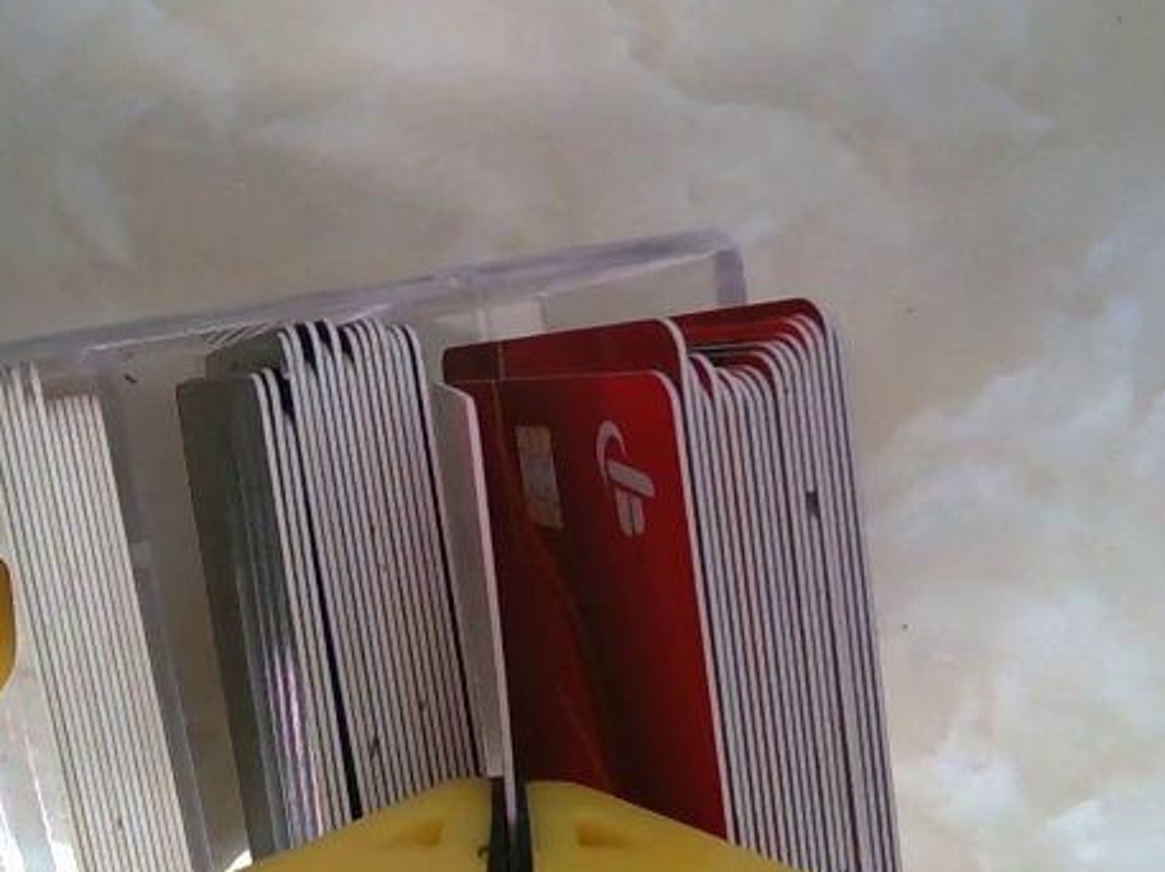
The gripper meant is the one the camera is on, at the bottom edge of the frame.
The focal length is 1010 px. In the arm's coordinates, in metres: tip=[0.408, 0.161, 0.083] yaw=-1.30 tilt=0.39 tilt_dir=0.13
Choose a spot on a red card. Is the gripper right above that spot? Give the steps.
Red card: at (587, 569)
Going straight down, the gripper lands at: (508, 775)
Gap right in the image ≈ 0.007 m
Gap up in the image ≈ 0.024 m
Image right, in the arm's axes = (cos(yaw), sin(yaw)) = (cos(-1.30), sin(-1.30)) = (0.267, -0.964)
Image up, in the arm's axes = (-sin(yaw), cos(yaw)) = (0.964, 0.267)
Move = gap right × image right + gap up × image up = 0.007 × (0.267, -0.964) + 0.024 × (0.964, 0.267) = (0.025, 0.000) m
Goal = tip + move = (0.408, 0.161) + (0.025, 0.000) = (0.433, 0.161) m
Length of the move = √(0.025² + 0.000²) = 0.025 m
Lined up (within 0.02 m)? 0.025 ≥ 0.02, so no
